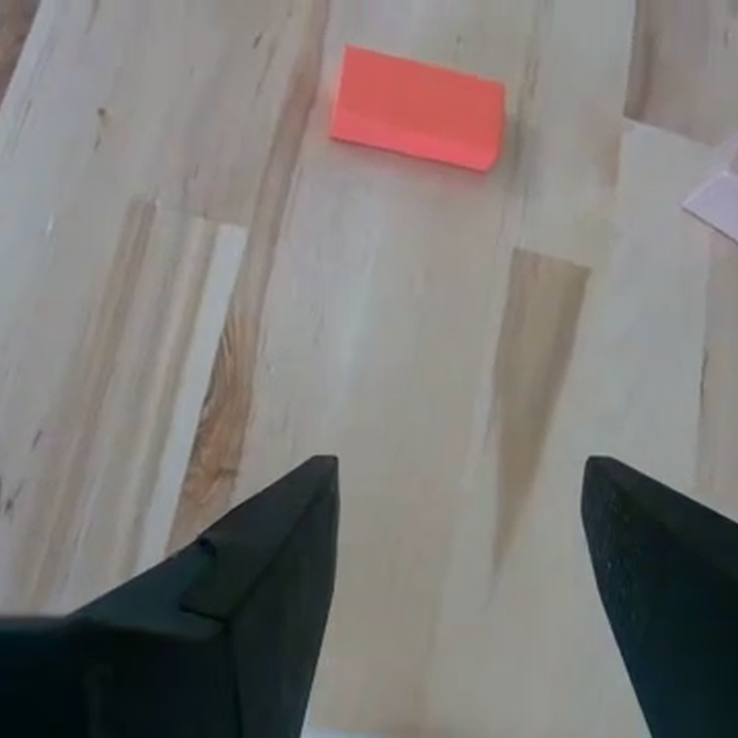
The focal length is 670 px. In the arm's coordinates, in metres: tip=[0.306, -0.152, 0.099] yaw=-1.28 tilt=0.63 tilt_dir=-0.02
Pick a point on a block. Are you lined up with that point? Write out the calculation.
Block: at (419, 109)
Where the gripper would land if lowered vertically: (369, 515)
Error right in the image ≈ 0.014 m
Error up in the image ≈ 0.141 m
Image right, in the arm's axes = (cos(yaw), sin(yaw)) = (cos(-1.28), sin(-1.28)) = (0.287, -0.958)
Image up, in the arm's axes = (-sin(yaw), cos(yaw)) = (0.958, 0.287)
Move = error right × image right + error up × image up = 0.014 × (0.287, -0.958) + 0.141 × (0.958, 0.287) = (0.139, 0.027) m
Goal = tip + move = (0.306, -0.152) + (0.139, 0.027) = (0.445, -0.125) m
Distance to move = √(0.139² + 0.027²) = 0.142 m
Lined up (within 0.02 m)? 0.142 ≥ 0.02, so no
